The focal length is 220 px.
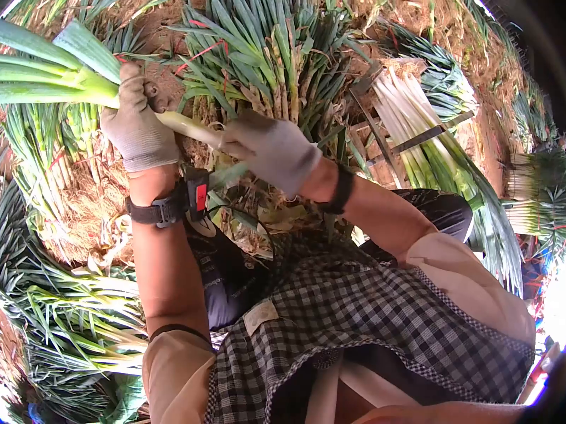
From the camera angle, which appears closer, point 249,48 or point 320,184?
point 320,184

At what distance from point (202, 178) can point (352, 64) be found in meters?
1.07

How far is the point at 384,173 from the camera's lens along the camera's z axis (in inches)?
35.26

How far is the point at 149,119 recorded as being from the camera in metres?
0.17

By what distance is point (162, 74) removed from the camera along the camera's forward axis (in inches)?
27.25

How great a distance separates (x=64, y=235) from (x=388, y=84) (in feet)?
4.19

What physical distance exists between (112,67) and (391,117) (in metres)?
0.74

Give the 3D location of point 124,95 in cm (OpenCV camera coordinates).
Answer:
(-15.4, -11.8, 15.0)

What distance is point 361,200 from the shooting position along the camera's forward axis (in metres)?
0.27

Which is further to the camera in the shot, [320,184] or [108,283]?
[108,283]

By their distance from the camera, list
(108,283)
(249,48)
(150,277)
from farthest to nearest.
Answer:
(108,283)
(249,48)
(150,277)

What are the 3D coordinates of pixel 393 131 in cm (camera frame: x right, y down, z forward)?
(38.3, -26.9, 63.9)

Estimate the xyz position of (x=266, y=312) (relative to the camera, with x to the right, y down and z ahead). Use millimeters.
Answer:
(-17, 116, 233)

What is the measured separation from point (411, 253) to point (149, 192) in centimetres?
33.4

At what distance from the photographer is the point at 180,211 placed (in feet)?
0.82

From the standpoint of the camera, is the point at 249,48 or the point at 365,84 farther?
the point at 365,84

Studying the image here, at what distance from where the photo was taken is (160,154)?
7.68 inches

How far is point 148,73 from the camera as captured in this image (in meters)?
0.69

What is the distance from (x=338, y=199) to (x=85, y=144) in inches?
33.52

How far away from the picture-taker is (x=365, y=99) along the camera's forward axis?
0.65 m

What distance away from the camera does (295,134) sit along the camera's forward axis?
24.7 cm

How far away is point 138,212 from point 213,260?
163 mm

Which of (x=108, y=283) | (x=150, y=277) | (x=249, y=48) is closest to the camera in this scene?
(x=150, y=277)
